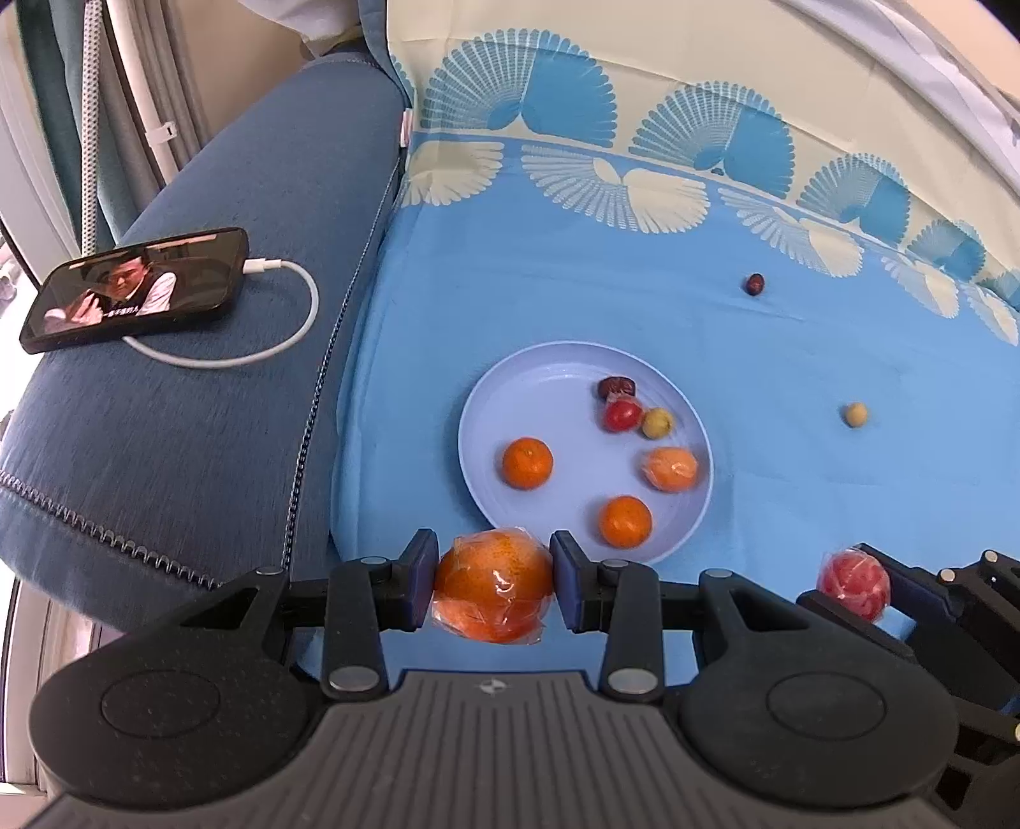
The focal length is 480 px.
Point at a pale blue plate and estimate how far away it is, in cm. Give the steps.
Pixel: (510, 396)
Endpoints: (464, 407), (711, 488)
Apparent size = √((711 - 464)² + (488 - 407)²) = 260 px
True size ≈ 19.9 cm
Depth = focal length × true size / apparent size = 480 × 19.9 / 260 = 36.7 cm
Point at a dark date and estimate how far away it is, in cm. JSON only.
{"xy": [756, 284], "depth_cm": 47.6}
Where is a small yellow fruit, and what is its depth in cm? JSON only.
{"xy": [855, 415], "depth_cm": 39.1}
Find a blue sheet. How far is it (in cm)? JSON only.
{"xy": [829, 498], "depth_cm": 35.5}
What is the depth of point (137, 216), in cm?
59.1
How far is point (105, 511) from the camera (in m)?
0.162
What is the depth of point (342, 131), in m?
0.388
